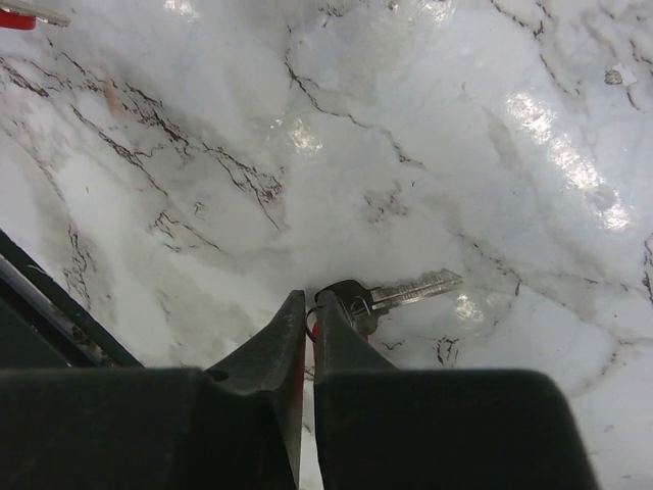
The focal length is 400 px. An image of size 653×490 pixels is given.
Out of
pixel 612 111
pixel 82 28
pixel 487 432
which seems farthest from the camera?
pixel 82 28

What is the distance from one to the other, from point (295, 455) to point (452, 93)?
0.352 ft

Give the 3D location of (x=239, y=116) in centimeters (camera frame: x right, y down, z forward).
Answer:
(-3.1, -4.5, 13.7)

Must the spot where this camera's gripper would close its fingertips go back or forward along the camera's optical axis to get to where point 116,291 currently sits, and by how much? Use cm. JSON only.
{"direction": "forward", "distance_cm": 3.0}

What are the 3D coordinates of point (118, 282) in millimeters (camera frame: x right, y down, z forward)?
(-93, 16, 177)

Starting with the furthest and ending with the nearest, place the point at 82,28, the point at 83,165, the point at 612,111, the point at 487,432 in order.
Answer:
1. the point at 83,165
2. the point at 82,28
3. the point at 612,111
4. the point at 487,432

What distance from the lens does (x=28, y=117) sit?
0.156 metres

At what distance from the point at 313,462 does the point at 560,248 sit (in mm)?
107

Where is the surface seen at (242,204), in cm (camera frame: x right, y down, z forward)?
(-3.2, -1.6, 14.9)

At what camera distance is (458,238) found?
5.33 inches

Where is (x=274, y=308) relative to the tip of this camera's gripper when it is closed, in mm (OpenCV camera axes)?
(-16, 5, 14)

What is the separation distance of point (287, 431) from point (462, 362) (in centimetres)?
9.9

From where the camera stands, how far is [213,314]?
17.1 cm

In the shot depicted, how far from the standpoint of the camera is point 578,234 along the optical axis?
0.415 ft

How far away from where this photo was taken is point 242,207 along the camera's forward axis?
0.489 feet

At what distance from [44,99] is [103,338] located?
0.366 ft

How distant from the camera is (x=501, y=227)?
0.131m

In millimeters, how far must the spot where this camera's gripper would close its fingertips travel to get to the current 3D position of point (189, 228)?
57

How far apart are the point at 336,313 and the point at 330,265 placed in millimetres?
36

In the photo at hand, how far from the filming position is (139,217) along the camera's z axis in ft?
0.529

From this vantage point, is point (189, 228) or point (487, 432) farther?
point (189, 228)

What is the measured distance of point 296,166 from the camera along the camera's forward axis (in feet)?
0.455

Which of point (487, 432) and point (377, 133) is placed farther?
point (377, 133)

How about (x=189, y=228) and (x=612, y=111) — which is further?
(x=189, y=228)

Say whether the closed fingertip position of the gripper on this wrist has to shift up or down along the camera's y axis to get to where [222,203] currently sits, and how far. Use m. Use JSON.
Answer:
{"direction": "up", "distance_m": 0.036}

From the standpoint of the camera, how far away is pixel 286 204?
0.475 feet

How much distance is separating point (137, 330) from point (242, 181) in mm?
94
